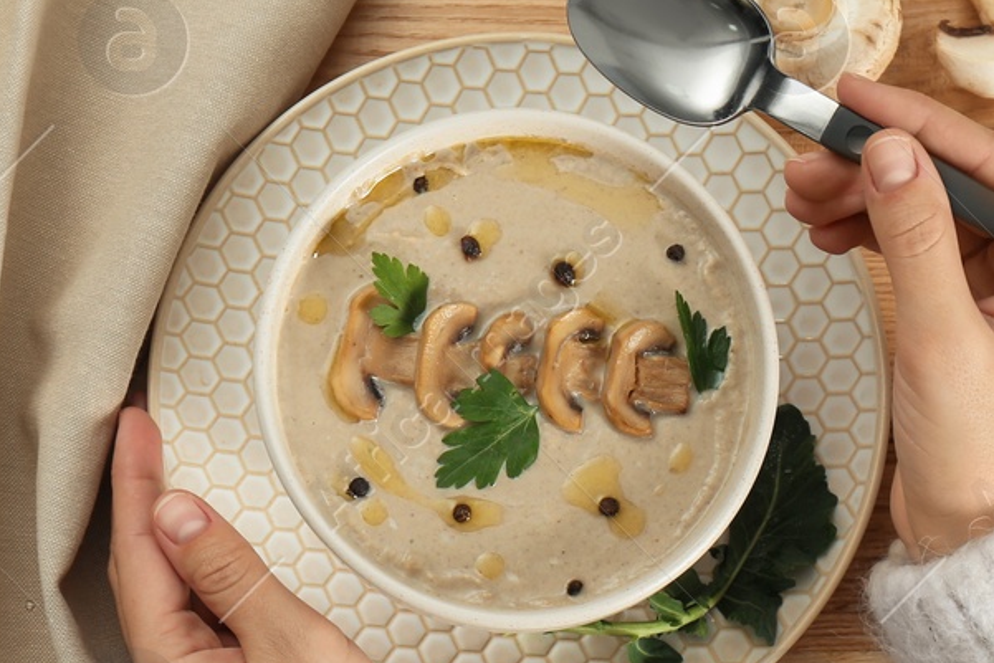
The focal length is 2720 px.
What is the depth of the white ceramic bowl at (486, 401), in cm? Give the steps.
Endpoints: (259, 368), (776, 368)
Actual span ≈ 13.7 cm
Span in pixels = 776 − 259 = 517 px
Distance from the camera = focal length × actual span / span in pixels = 2720 × 13.7 / 517 = 72.1 cm
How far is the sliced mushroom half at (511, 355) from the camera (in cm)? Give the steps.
Endpoints: (521, 311), (521, 391)
Actual span ≈ 2.2 cm
Span in pixels = 391 − 311 = 80 px
Distance from the camera = focal length × actual span / span in pixels = 2720 × 2.2 / 80 = 74.8 cm
